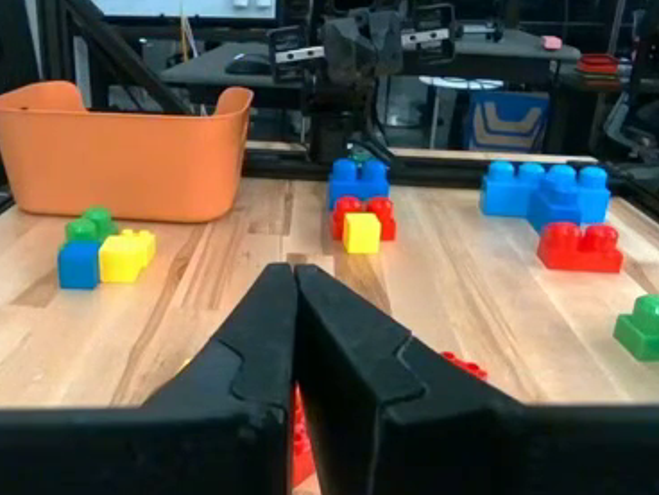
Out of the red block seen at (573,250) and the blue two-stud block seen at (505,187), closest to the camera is the red block.
